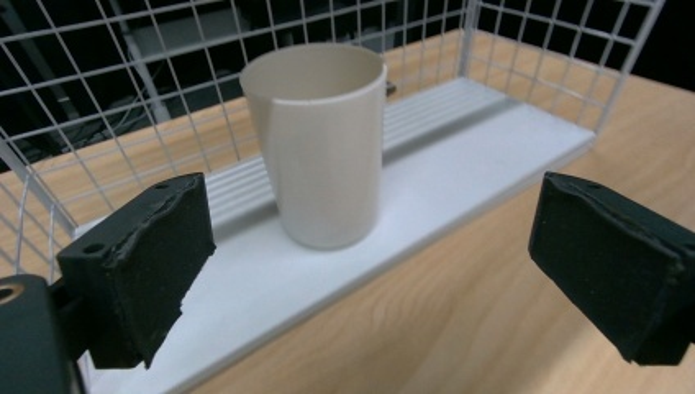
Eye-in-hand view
The span of the white cup located at [312, 84] along its longest direction is 117 mm.
Relative to the camera, the white cup located at [312, 84] sits at a depth of 215 mm.
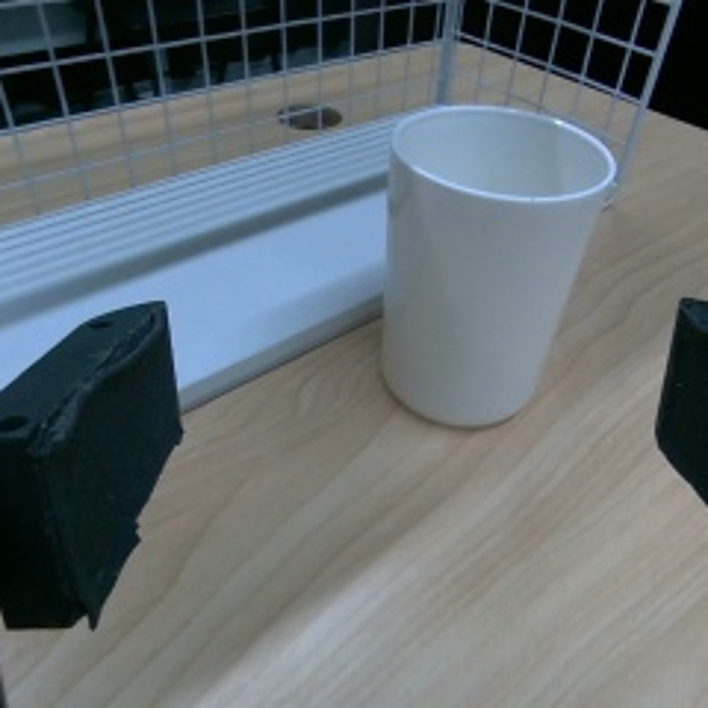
Relative to the camera, the white cup located at [500, 172] sits at a depth of 246 mm.
